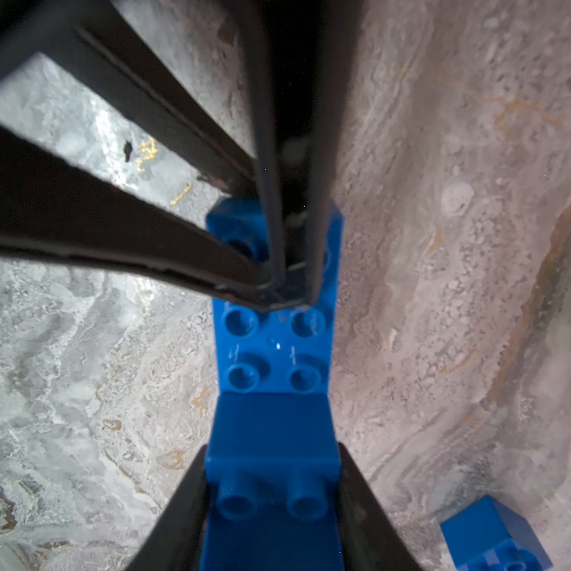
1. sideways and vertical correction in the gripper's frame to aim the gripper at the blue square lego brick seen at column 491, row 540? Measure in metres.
0.10 m to the right and 0.08 m down.
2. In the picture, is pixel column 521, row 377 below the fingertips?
No.
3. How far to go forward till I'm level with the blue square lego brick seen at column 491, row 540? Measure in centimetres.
Approx. 2 cm.
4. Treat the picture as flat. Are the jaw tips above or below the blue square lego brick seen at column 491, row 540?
Above.
